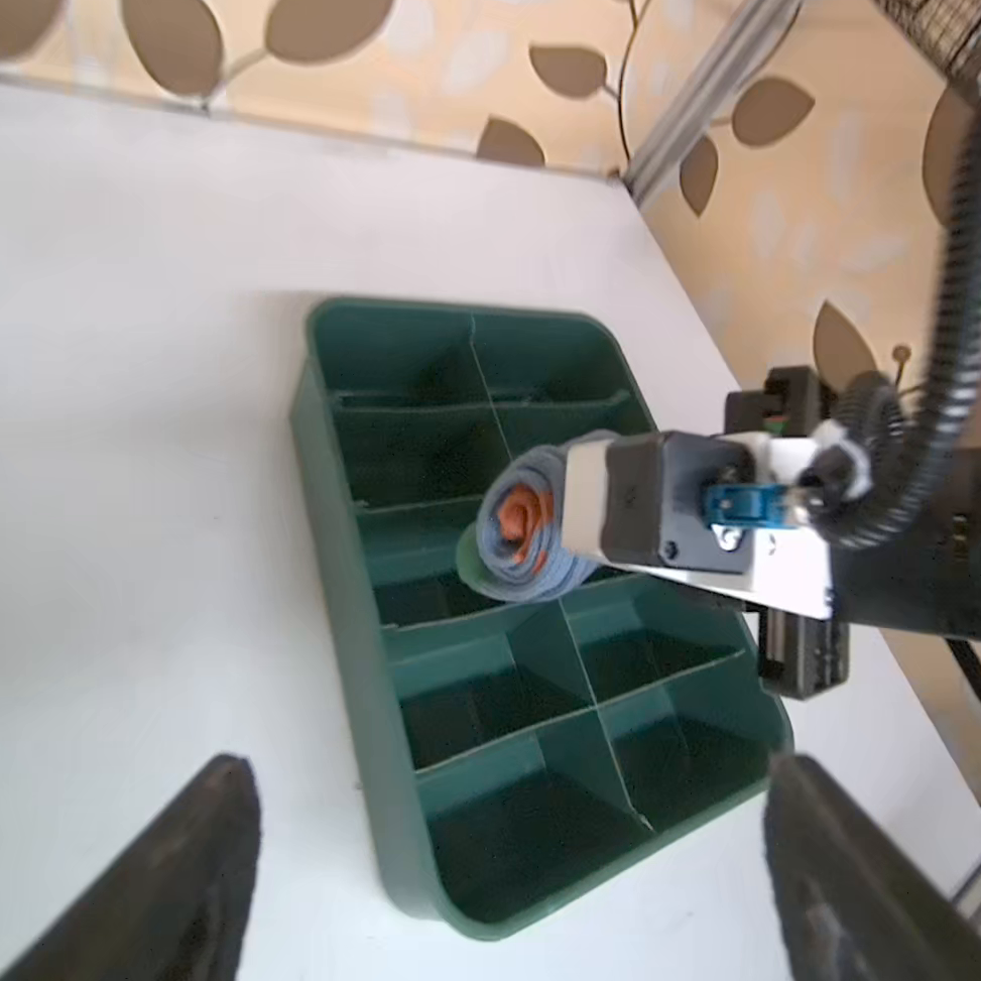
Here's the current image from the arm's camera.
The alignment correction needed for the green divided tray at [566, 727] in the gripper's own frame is 0.032m to the right and 0.229m down.
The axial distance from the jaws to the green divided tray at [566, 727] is 0.201m.
